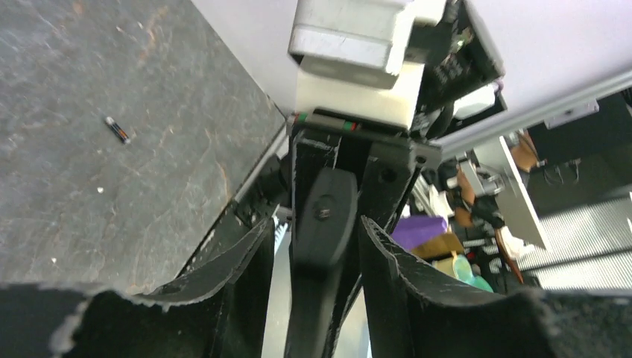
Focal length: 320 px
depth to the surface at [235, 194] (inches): 23
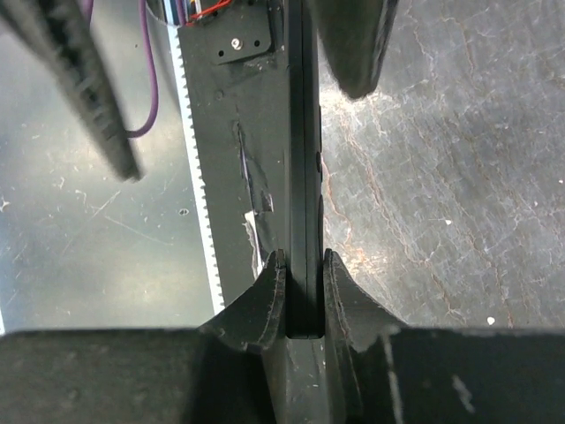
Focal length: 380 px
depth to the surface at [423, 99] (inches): 13
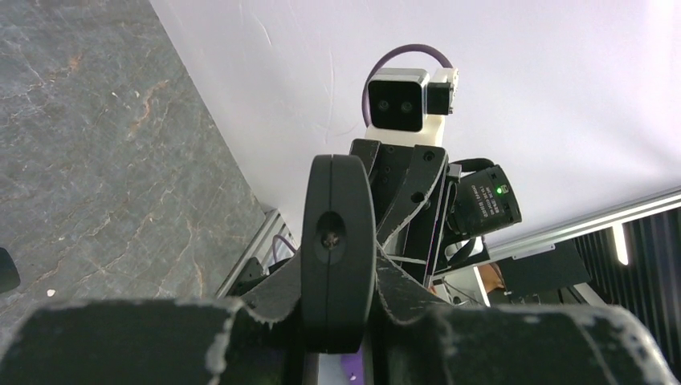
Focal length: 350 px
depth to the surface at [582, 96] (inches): 28
